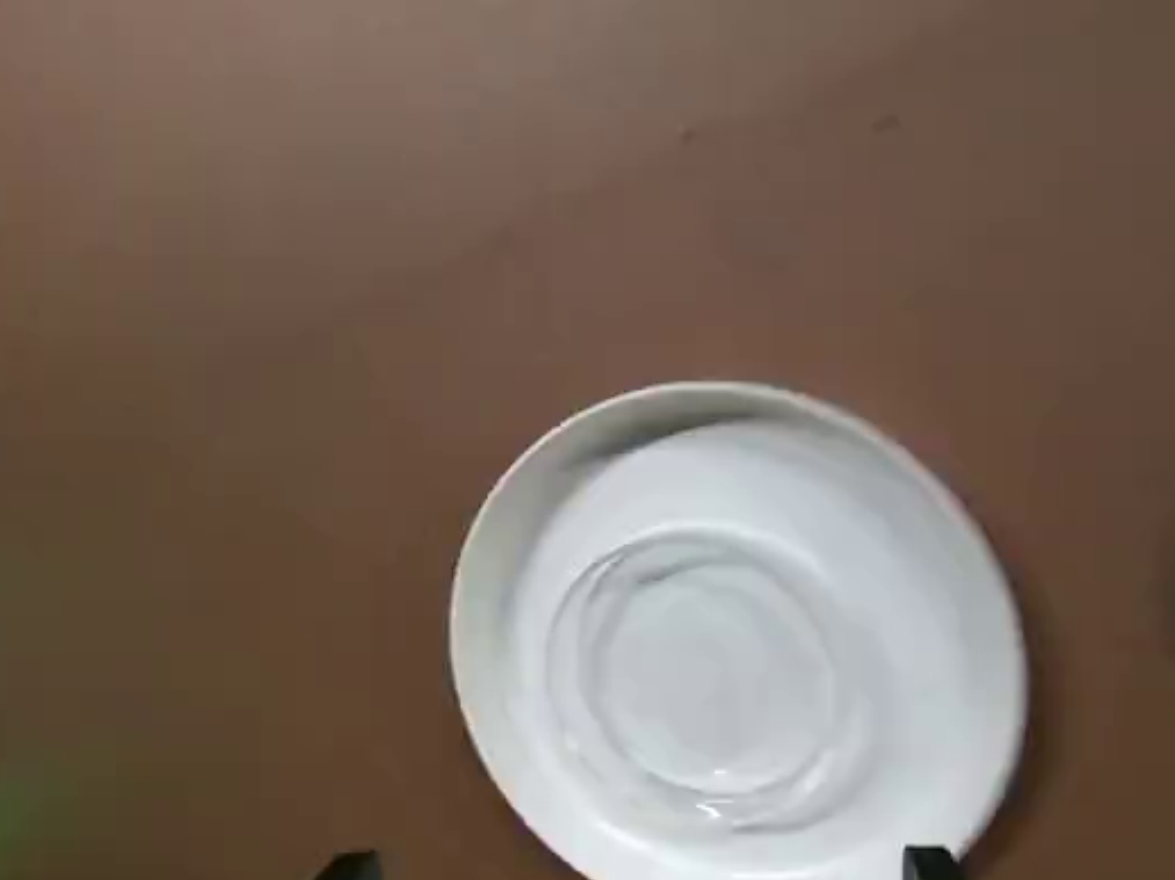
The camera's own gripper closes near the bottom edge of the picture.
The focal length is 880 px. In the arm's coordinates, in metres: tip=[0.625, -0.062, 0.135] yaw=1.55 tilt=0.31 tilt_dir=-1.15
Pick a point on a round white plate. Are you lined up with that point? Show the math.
Round white plate: at (738, 645)
Going straight down, the gripper lands at: (789, 624)
Offset right in the picture ≈ -0.017 m
Offset up in the picture ≈ -0.008 m
Picture right, in the arm's axes = (cos(yaw), sin(yaw)) = (cos(1.55), sin(1.55)) = (0.021, 1.000)
Picture up, in the arm's axes = (-sin(yaw), cos(yaw)) = (-1.000, 0.021)
Move = offset right × picture right + offset up × picture up = -0.017 × (0.021, 1.000) + (-0.008) × (-1.000, 0.021) = (0.008, -0.017) m
Goal = tip + move = (0.625, -0.062) + (0.008, -0.017) = (0.633, -0.079) m
Length of the move = √(0.008² + (-0.017)²) = 0.019 m
Lined up (within 0.02 m)? 0.019 < 0.02, so yes
